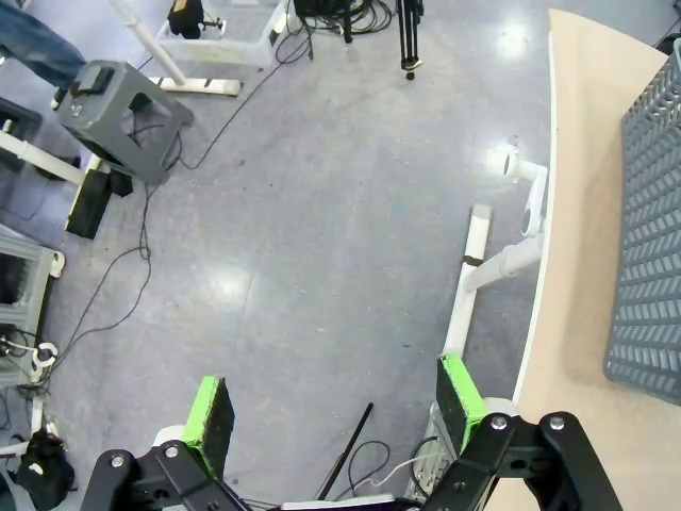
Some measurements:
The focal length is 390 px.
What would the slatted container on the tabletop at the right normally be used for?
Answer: It is normally used for holding and carrying loose items.
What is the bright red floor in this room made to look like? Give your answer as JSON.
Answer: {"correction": "The floor is not bright red; it is a smooth, slightly shiny grey."}
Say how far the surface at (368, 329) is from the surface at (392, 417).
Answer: 29.0 centimetres.
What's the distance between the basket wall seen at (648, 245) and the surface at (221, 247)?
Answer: 122.2 centimetres.
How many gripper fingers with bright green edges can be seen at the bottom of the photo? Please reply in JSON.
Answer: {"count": 2}
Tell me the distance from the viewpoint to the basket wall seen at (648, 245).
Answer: 24.2 centimetres.
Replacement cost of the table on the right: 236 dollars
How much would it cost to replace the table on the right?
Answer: Replacing the table would cost 236 dollars.
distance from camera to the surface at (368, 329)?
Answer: 117.0 centimetres.
